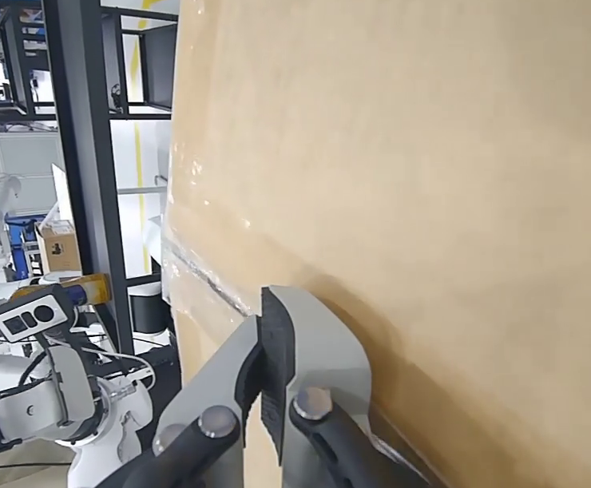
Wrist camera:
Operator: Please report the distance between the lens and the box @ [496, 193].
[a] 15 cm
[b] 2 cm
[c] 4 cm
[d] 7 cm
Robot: d
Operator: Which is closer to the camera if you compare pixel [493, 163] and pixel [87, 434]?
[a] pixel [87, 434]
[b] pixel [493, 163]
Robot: b
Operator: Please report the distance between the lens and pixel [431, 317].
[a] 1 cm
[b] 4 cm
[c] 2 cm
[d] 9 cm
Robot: d
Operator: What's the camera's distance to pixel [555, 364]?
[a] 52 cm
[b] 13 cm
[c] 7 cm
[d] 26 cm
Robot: c
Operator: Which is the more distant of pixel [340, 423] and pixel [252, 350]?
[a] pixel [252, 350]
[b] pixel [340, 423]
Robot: a
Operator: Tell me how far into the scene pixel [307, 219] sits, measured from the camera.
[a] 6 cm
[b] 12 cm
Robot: b
